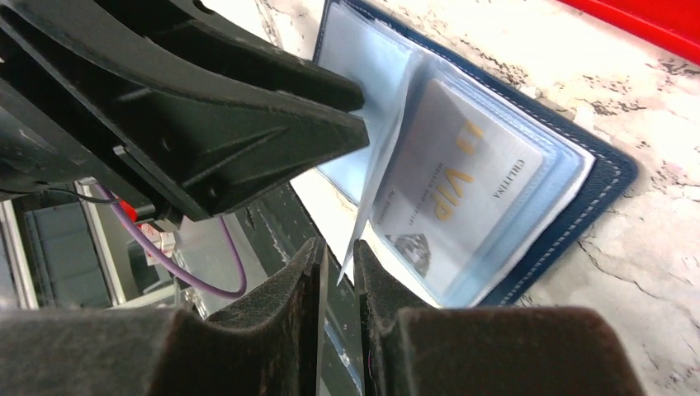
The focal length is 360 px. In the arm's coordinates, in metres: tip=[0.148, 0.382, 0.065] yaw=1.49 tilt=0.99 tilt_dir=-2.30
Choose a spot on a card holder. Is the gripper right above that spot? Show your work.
Card holder: pixel (577, 173)
Spot straight below the gripper: (414, 217)
Error right in the image ≈ 0.067 m
Error up in the image ≈ 0.037 m
Image right, in the arm's axes = (cos(yaw), sin(yaw)) = (cos(1.49), sin(1.49)) = (0.081, 0.997)
Image up, in the arm's axes = (-sin(yaw), cos(yaw)) = (-0.997, 0.081)
Move = error right × image right + error up × image up = 0.067 × (0.081, 0.997) + 0.037 × (-0.997, 0.081) = (-0.031, 0.070) m
New position = tip + move = (0.148, 0.382) + (-0.031, 0.070) = (0.117, 0.452) m
Distance to move = √((-0.031)² + 0.070²) = 0.077 m
Lined up (within 0.02 m)? 0.077 ≥ 0.02, so no
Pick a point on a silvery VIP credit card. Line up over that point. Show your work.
Silvery VIP credit card: pixel (465, 164)
Spot straight below the gripper: (414, 217)
Error right in the image ≈ 0.025 m
Error up in the image ≈ 0.032 m
Image right, in the arm's axes = (cos(yaw), sin(yaw)) = (cos(1.49), sin(1.49)) = (0.081, 0.997)
Image up, in the arm's axes = (-sin(yaw), cos(yaw)) = (-0.997, 0.081)
Move = error right × image right + error up × image up = 0.025 × (0.081, 0.997) + 0.032 × (-0.997, 0.081) = (-0.030, 0.028) m
New position = tip + move = (0.148, 0.382) + (-0.030, 0.028) = (0.118, 0.410) m
Distance to move = √((-0.030)² + 0.028²) = 0.041 m
Already lined up (within 0.02 m)? 0.041 ≥ 0.02, so no
